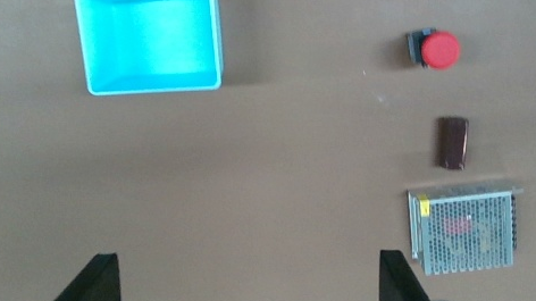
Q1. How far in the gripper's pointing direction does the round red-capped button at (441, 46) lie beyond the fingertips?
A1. Around 11.7 inches

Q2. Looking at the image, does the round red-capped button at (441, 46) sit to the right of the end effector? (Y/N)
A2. Y

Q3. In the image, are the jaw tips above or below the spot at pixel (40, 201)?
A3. Below

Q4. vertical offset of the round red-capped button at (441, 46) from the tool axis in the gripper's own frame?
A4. 3.5 inches up

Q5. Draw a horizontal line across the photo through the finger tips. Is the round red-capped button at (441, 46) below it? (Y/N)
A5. N

